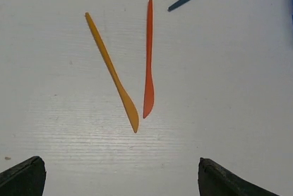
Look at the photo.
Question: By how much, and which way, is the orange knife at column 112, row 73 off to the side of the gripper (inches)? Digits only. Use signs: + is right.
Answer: -0.8

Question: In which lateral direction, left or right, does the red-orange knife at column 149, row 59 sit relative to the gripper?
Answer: right

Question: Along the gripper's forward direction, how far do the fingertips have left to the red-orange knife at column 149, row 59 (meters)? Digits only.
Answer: 0.259

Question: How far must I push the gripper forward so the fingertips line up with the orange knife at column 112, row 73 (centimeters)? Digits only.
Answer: 22.8

